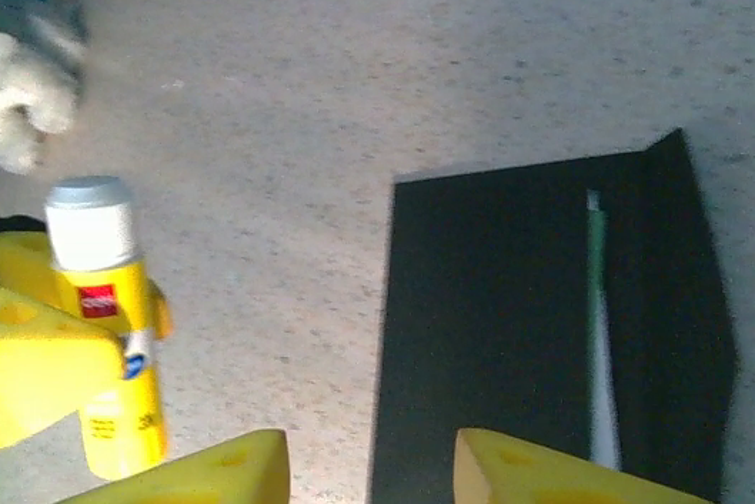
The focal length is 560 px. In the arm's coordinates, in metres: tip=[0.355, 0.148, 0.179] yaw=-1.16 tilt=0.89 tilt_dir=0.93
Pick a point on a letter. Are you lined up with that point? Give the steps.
Letter: at (600, 330)
Going straight down, the gripper lands at: (587, 428)
Error right in the image ≈ 0.010 m
Error up in the image ≈ 0.039 m
Image right, in the arm's axes = (cos(yaw), sin(yaw)) = (cos(-1.16), sin(-1.16)) = (0.399, -0.917)
Image up, in the arm's axes = (-sin(yaw), cos(yaw)) = (0.917, 0.399)
Move = error right · image right + error up · image up = 0.010 · (0.399, -0.917) + 0.039 · (0.917, 0.399) = (0.040, 0.006) m
Target = tip + move = (0.355, 0.148) + (0.040, 0.006) = (0.395, 0.154) m
Length of the move = √(0.040² + 0.006²) = 0.040 m
Lined up (within 0.02 m)? 0.040 ≥ 0.02, so no
